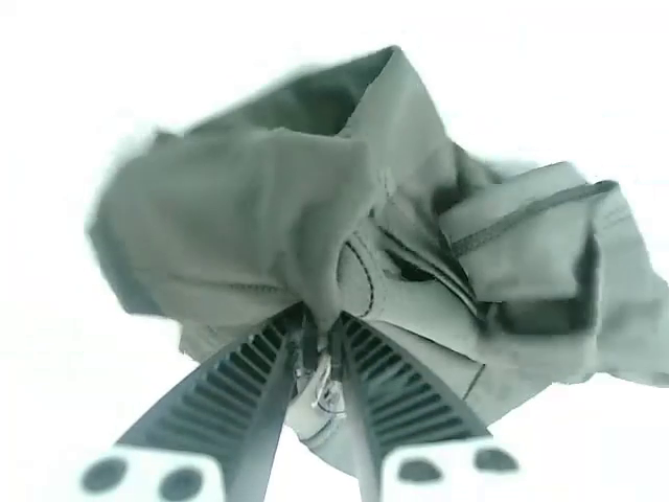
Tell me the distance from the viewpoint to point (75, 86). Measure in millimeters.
It's about 201 mm away.
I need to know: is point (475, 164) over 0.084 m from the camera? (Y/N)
Y
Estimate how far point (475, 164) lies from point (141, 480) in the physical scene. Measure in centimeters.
I get 17.7 cm.
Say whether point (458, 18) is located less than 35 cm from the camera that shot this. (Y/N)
Y
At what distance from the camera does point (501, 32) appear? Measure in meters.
Looks like 0.220 m.
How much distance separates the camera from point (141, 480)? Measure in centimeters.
Approximately 6.4 cm.
